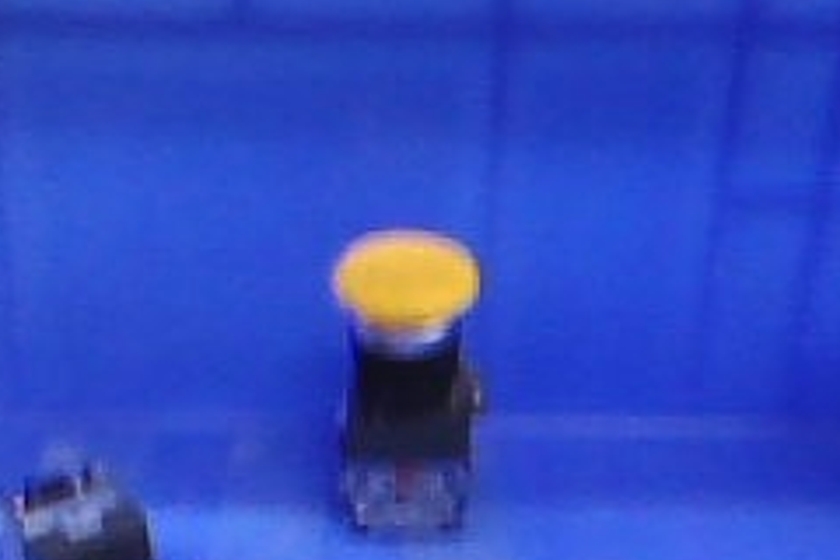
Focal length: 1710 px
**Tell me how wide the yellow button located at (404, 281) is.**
1.4 inches

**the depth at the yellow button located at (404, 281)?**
16.3 inches

